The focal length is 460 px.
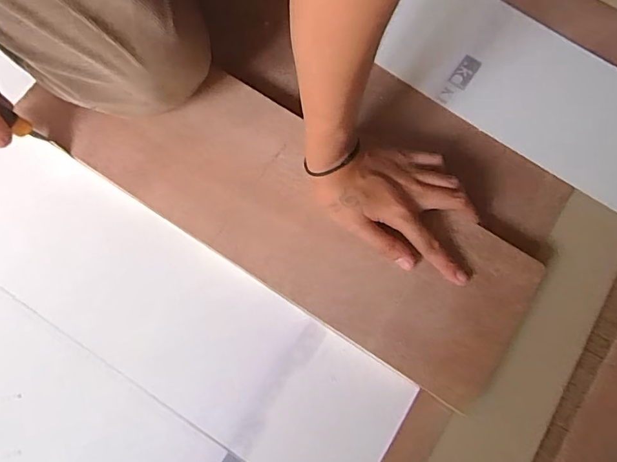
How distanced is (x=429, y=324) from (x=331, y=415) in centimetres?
11.2

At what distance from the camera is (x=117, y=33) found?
1.107 feet

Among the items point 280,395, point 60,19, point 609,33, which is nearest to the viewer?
point 60,19

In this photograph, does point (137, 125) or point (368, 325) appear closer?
point (368, 325)

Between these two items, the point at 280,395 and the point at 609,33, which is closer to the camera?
the point at 280,395

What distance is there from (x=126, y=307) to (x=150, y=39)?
0.732 feet

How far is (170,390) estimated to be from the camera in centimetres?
39.3

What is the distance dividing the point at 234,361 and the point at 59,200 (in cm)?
21.4

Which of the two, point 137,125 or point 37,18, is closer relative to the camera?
point 37,18

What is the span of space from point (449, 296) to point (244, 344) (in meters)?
0.181

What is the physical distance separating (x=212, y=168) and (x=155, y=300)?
12.9 centimetres

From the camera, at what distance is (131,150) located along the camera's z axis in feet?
1.395

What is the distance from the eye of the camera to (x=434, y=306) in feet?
1.290

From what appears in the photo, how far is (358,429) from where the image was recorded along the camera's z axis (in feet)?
1.251

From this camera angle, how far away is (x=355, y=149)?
1.290ft

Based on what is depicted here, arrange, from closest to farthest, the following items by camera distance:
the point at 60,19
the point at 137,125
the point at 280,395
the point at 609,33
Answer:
the point at 60,19, the point at 280,395, the point at 137,125, the point at 609,33

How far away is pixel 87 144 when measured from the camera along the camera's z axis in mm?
426

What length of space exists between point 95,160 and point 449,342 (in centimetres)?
35.0

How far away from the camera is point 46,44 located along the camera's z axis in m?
0.345

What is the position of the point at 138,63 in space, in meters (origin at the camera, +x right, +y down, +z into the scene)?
(-0.128, -0.126, 0.352)

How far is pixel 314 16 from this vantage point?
0.840 feet

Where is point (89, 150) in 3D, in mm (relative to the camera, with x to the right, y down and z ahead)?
(-199, -73, 425)

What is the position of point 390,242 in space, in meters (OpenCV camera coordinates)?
(0.069, 0.010, 0.388)
